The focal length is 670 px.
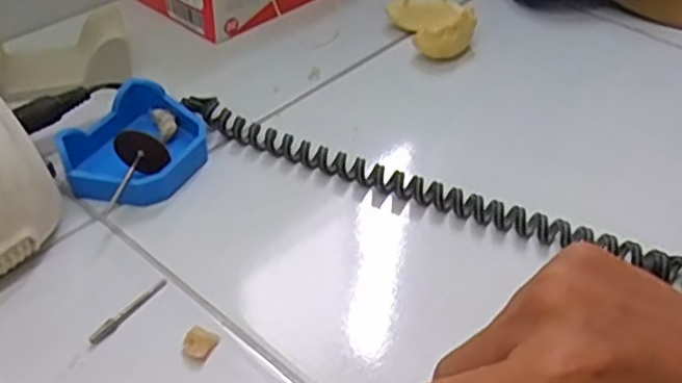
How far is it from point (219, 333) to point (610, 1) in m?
0.418

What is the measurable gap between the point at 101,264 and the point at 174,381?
3.06 inches

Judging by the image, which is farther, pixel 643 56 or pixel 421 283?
pixel 643 56

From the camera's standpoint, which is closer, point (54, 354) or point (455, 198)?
point (54, 354)

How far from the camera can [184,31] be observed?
49.5 centimetres

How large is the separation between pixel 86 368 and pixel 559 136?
16.96 inches

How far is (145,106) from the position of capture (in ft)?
1.300

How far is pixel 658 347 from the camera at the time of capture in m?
0.213

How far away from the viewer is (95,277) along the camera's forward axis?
0.320m

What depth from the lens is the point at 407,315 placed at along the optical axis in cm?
37.1

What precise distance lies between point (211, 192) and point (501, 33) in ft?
0.956

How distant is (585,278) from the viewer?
0.232m

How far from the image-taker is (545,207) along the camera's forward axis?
610 mm

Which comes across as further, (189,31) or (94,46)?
(189,31)

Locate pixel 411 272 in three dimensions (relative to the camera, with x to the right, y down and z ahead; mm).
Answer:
(38, 44, 369)

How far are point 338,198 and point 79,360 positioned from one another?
6.28 inches

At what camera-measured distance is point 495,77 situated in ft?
1.877

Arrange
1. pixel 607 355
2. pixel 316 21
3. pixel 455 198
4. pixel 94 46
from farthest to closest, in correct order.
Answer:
1. pixel 316 21
2. pixel 94 46
3. pixel 455 198
4. pixel 607 355

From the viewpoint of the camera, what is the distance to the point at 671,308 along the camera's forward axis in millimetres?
233

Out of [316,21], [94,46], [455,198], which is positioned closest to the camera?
[455,198]

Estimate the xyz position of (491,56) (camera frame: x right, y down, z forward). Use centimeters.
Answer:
(12.5, -11.2, 56.3)

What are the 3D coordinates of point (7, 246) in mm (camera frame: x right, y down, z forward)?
(-150, 25, 304)

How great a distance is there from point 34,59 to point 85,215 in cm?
15.2
